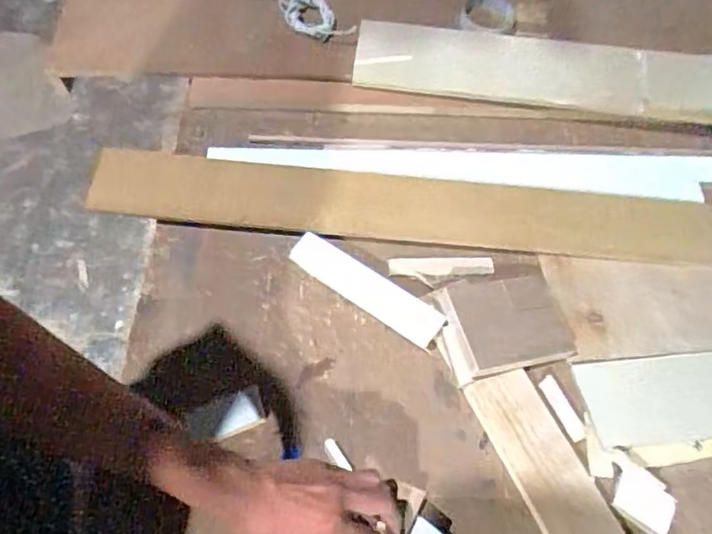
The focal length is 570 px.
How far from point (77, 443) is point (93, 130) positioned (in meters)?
1.54

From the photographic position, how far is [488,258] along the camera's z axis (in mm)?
714

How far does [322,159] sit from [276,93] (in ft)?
0.48

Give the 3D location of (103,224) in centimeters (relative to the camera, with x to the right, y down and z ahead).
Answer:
(-69.0, -11.5, 158.4)

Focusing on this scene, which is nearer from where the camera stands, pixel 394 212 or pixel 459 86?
pixel 394 212

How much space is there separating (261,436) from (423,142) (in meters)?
0.45

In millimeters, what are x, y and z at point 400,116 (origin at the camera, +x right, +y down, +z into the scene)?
(64, -215, 815)

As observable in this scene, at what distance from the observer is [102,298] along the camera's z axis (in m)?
1.53

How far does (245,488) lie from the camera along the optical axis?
0.48 m

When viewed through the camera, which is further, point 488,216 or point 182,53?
point 182,53

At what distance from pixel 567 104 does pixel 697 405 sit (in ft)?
1.41

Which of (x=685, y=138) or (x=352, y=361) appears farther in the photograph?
(x=685, y=138)

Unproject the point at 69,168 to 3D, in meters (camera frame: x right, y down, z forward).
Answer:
(-0.831, -0.285, 1.680)

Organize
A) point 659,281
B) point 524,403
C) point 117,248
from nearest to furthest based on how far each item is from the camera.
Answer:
point 524,403 < point 659,281 < point 117,248

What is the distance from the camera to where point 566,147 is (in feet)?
2.60

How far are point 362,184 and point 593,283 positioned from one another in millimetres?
311

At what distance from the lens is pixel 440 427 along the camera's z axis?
0.62 m

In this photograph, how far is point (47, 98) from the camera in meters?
1.77

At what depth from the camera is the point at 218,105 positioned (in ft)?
2.72

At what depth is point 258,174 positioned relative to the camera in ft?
2.42

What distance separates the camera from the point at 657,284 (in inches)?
27.32

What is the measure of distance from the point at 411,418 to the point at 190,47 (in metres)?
0.60

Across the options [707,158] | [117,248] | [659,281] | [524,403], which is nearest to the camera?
[524,403]
